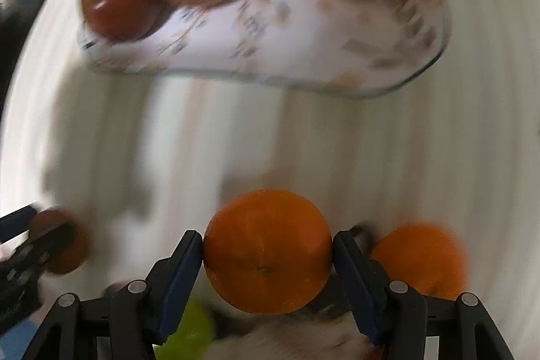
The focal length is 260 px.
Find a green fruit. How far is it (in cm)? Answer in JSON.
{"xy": [185, 346], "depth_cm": 11.1}
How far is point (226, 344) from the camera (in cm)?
15.1
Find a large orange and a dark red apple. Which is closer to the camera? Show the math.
Large orange: pixel (267, 244), depth: about 9.7 cm
Dark red apple: pixel (120, 8), depth: about 12.0 cm
Comparison: 9.7 < 12.0
Closer to the camera: large orange
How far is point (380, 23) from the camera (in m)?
0.135
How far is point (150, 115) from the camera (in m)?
0.164
